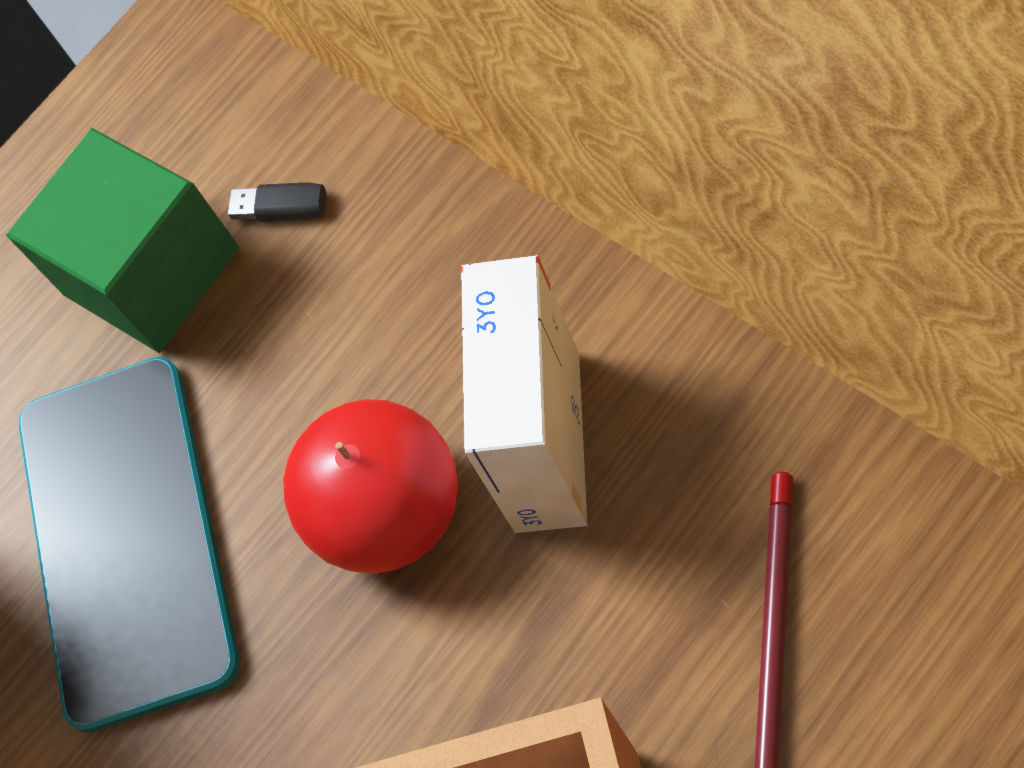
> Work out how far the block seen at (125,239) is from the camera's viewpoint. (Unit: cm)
68 centimetres
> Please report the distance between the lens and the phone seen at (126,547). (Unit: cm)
68 centimetres
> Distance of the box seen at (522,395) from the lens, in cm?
59 centimetres
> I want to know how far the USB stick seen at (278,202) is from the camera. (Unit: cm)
73 centimetres
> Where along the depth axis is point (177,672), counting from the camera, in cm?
65 centimetres
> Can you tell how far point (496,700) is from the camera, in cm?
63 centimetres
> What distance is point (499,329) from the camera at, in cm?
60 centimetres
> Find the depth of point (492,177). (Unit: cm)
72 centimetres
